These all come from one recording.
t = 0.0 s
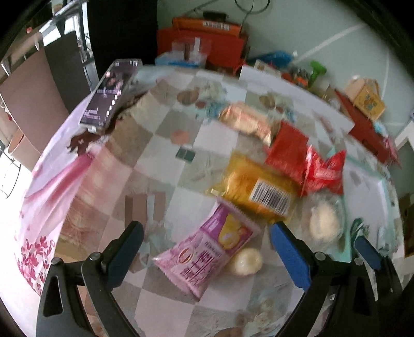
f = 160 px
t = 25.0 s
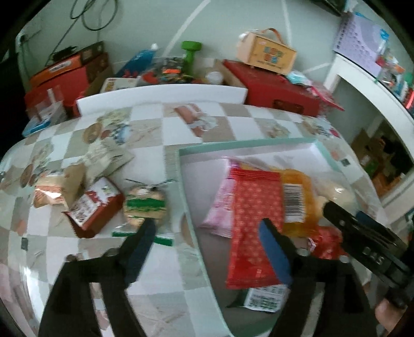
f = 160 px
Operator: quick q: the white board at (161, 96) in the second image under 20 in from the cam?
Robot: Yes.
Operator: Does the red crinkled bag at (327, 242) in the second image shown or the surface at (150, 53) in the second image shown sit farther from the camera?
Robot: The surface at (150, 53) in the second image shown.
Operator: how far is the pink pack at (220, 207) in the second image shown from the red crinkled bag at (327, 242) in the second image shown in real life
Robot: Approx. 5.4 in.
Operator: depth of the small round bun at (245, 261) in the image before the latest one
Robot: Approx. 5.4 in.
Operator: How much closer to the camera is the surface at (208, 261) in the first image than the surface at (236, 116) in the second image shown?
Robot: 6.8 in.
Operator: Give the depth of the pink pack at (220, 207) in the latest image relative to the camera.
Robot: Approx. 6.3 in.
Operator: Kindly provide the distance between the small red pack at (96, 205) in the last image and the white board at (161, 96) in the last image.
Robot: Approx. 10.2 in.
